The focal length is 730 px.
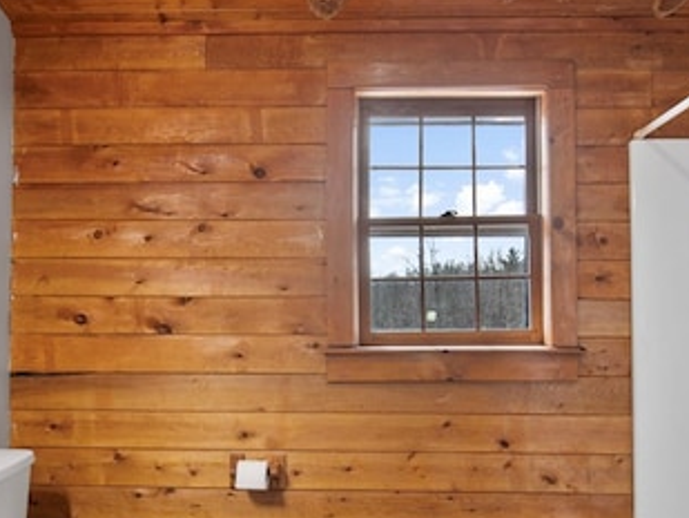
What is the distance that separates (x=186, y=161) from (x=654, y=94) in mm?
1708

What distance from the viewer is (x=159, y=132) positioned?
2.72 m

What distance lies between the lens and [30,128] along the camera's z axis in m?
2.75

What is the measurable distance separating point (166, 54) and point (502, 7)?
123 cm

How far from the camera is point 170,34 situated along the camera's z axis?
8.92 feet

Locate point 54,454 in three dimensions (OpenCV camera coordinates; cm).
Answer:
(-106, 72, 271)

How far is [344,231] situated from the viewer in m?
2.65

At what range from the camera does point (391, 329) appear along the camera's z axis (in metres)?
2.74

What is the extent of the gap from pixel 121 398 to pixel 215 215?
0.75m

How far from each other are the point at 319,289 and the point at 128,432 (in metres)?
0.87

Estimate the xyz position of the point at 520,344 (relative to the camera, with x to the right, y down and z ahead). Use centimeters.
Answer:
(65, 32, 267)

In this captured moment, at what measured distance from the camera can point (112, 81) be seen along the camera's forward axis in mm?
2737

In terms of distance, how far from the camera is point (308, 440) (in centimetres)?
264

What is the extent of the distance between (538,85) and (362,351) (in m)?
1.14

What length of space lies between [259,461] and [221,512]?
238 mm

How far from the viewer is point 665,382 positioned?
2.53m

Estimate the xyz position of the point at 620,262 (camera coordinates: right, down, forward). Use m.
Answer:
(0.98, 0.01, 2.58)

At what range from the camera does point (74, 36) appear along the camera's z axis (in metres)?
2.75
